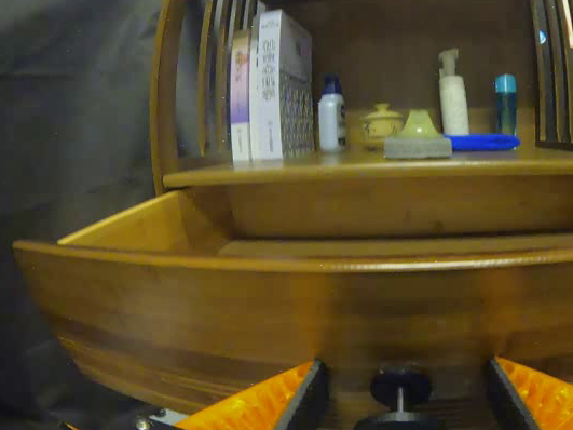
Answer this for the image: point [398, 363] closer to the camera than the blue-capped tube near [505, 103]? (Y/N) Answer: Y.
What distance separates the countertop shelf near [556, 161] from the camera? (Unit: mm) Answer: 263mm.
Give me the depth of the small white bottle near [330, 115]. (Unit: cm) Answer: 51.4cm.
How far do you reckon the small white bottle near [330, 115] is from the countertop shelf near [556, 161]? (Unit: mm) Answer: 335mm.
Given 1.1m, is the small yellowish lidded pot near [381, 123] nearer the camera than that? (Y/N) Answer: Y.
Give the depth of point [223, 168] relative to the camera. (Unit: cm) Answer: 43.6cm.
